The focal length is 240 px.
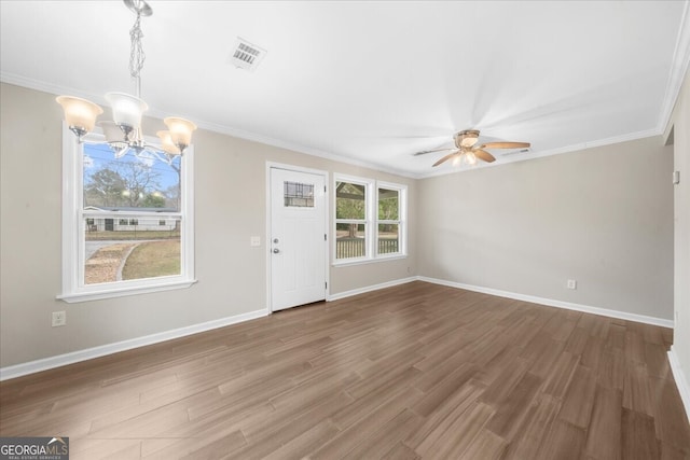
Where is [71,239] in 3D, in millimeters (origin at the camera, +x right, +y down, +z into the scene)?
(-2530, 90, 2242)

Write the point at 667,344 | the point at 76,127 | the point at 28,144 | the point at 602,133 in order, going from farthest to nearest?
the point at 602,133, the point at 667,344, the point at 28,144, the point at 76,127

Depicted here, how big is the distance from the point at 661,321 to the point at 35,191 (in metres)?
6.87

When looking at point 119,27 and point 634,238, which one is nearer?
point 119,27

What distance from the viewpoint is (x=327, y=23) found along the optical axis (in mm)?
1489

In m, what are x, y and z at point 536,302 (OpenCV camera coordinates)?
(3.14, 1.19, 3.98)

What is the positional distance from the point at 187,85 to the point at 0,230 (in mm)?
1915

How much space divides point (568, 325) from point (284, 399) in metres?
3.50

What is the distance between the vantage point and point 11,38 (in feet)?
5.32

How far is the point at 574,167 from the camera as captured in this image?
364 centimetres

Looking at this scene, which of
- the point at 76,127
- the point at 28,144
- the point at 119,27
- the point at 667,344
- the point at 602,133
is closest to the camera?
the point at 76,127

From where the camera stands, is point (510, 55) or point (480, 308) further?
point (480, 308)

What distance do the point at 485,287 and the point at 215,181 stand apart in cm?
485

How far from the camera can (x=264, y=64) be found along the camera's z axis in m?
1.86

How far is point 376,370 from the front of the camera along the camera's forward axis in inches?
84.1

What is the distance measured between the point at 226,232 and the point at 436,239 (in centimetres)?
421

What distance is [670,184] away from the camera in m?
2.98

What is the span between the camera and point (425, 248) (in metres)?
5.59

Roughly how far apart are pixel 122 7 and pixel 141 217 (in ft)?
6.24

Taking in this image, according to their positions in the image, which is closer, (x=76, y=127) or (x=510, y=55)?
(x=76, y=127)

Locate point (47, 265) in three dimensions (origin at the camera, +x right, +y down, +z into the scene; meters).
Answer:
(-2.64, 0.32, 2.15)

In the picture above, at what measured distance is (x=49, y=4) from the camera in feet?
4.53

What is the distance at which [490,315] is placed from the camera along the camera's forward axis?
3422mm
